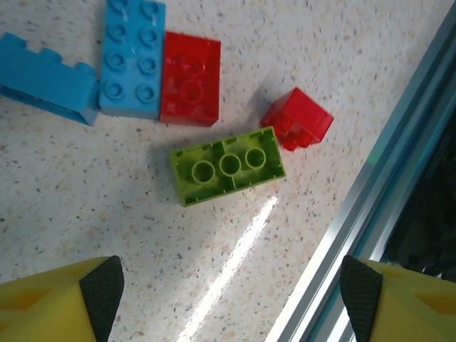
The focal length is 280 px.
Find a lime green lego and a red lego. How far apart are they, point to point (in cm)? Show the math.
Lime green lego: pixel (211, 170), depth: about 15.6 cm
Red lego: pixel (190, 89), depth: about 15.5 cm
Difference across the image: about 4.7 cm
Depth difference = 15.6 - 15.5 = 0.1 cm
Straight-line distance = sqrt(difference across the image^2 + depth difference^2) = sqrt(4.7^2 + 0.1^2) = 4.7 cm
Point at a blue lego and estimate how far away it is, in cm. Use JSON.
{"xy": [35, 80], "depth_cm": 12.4}
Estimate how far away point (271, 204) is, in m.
0.187
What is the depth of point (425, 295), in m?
0.066
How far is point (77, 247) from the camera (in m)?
0.152
